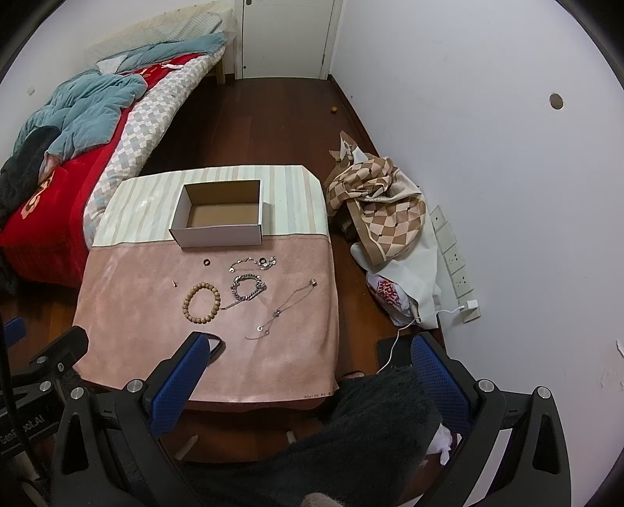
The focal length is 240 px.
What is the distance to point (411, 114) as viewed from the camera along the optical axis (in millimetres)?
867

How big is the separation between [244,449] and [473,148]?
125.8cm

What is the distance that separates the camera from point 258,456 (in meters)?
0.619

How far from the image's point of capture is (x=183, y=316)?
39.7cm

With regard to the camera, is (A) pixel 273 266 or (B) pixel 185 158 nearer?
(A) pixel 273 266

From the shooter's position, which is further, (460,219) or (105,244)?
(460,219)

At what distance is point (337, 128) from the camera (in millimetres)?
1485

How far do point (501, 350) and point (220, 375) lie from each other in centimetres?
74.6

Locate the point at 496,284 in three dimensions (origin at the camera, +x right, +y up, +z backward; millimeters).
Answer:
(555, -58, -558)

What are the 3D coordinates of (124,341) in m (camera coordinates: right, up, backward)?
(-0.365, -0.149, -0.351)

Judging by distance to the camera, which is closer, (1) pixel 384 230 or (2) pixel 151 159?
(1) pixel 384 230

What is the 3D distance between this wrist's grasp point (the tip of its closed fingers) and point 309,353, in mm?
296

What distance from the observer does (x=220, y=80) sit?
1.686m

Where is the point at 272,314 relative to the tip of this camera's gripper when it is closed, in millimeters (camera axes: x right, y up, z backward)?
(-69, -52, -294)

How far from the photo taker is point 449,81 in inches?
22.59

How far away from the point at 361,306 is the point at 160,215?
756 millimetres

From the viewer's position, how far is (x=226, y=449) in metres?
0.614

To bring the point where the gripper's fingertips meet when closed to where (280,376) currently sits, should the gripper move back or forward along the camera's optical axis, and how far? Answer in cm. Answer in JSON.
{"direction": "forward", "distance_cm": 24.7}

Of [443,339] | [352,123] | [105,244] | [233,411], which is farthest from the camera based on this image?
[352,123]

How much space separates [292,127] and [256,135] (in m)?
0.256

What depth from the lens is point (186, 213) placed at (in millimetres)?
475

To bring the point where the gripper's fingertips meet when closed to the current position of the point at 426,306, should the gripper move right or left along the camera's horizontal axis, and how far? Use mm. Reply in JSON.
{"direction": "right", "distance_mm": 388}

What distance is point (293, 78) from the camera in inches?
74.40

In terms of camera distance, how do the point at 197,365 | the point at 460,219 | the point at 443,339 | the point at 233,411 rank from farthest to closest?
1. the point at 443,339
2. the point at 460,219
3. the point at 233,411
4. the point at 197,365

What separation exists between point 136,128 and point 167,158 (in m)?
0.620

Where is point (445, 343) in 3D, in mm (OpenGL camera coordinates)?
(528, -305, -798)

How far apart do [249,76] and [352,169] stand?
1941mm
